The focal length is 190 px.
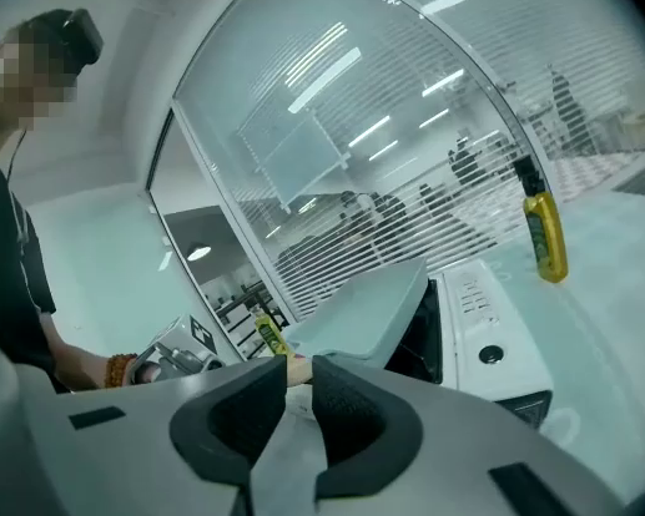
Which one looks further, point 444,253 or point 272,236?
point 272,236

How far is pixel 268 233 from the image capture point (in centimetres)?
84.4

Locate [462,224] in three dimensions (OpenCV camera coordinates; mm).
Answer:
(428, -102, 518)

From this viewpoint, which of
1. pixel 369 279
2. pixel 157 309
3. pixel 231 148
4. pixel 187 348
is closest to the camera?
pixel 187 348

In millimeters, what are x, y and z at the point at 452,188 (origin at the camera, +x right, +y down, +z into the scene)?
(390, -206, 503)

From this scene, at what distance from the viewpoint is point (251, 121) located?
68.4cm

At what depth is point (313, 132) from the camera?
61.7 cm

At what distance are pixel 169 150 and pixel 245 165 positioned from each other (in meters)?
1.044

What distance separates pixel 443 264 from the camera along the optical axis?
56.4cm

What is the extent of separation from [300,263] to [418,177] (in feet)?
1.819

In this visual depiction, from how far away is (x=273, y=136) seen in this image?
0.676m

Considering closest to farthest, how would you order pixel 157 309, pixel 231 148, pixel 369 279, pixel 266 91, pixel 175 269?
pixel 369 279
pixel 266 91
pixel 231 148
pixel 157 309
pixel 175 269

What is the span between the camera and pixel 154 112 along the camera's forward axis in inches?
33.94

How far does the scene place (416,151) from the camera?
0.514 metres

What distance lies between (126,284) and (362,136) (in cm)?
169.2

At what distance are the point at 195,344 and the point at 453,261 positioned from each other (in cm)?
68.0

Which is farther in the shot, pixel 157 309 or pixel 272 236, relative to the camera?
pixel 157 309

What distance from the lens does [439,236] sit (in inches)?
21.89

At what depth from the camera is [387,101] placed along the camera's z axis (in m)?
0.488

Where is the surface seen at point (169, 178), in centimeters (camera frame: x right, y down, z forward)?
(-149.0, -81.0, 143.9)

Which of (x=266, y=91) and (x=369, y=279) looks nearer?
(x=369, y=279)

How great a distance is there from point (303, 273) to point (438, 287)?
1.970 ft

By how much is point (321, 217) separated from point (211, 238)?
325.3cm
